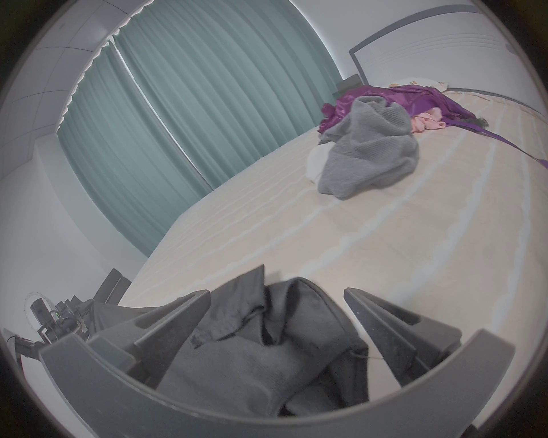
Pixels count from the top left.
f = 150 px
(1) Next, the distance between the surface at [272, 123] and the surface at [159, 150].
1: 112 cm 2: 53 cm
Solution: 1
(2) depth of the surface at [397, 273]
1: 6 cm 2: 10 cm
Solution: 2
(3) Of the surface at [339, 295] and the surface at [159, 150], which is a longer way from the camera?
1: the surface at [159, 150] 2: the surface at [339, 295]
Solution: 1
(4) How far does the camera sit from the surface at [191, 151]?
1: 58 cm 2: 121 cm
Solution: 2
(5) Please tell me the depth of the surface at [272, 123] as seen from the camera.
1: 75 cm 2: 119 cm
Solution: 2
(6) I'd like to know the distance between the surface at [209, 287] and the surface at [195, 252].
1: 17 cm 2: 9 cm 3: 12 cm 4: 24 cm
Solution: 1
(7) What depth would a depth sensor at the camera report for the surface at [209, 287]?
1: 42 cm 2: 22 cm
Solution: 2
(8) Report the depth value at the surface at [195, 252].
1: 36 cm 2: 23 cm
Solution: 1
